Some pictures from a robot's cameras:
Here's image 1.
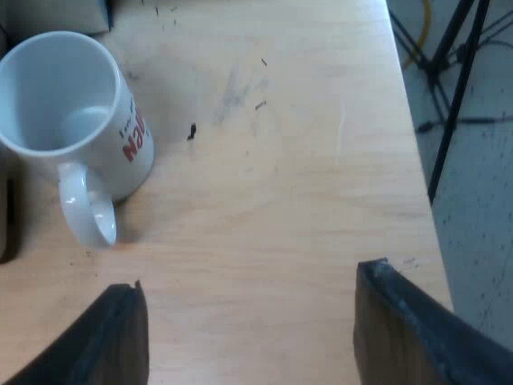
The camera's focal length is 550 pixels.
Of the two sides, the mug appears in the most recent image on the left.
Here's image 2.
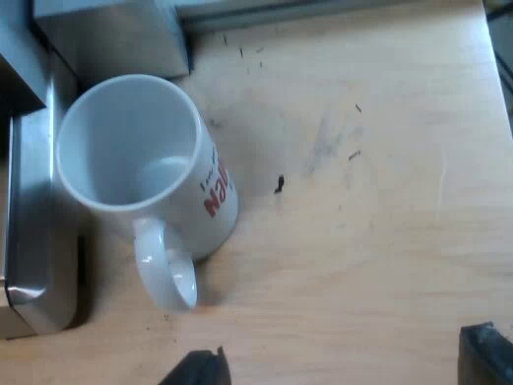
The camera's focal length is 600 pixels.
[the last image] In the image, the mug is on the left.
